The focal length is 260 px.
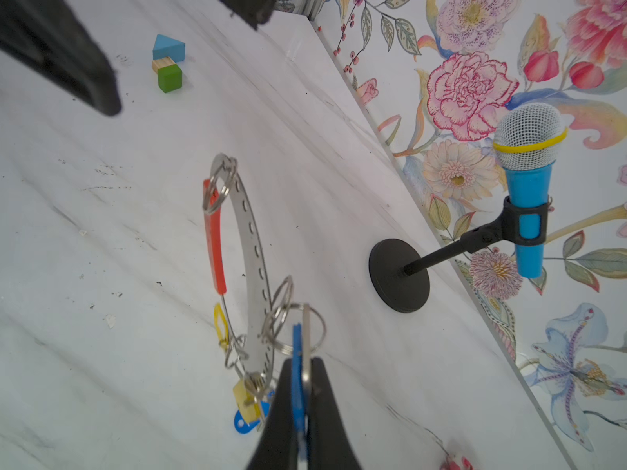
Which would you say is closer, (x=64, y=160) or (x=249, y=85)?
(x=64, y=160)

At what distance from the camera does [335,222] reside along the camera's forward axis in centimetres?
43.3

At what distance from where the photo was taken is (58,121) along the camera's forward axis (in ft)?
0.977

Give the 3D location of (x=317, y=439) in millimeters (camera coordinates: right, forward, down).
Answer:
(1, 64, 45)

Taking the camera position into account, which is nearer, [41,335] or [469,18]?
[41,335]

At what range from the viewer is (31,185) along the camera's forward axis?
0.866ft

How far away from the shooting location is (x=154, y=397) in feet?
0.823

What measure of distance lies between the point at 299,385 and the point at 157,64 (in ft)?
1.505

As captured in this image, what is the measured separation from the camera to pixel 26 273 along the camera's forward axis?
23.9 centimetres

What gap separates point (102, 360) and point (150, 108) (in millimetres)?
306

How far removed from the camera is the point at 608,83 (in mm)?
354

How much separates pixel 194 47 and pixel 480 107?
0.512 metres

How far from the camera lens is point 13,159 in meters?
0.265

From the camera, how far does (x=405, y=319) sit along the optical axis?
425 mm

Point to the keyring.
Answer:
(255, 252)

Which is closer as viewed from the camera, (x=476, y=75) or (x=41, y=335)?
(x=41, y=335)

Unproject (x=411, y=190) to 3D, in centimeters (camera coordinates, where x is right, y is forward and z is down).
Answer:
(21.4, 58.7, -9.3)

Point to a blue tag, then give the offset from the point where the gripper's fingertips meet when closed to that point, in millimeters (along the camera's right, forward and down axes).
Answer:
[296,346], offset (1, -18, -16)

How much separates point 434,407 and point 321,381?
394 millimetres
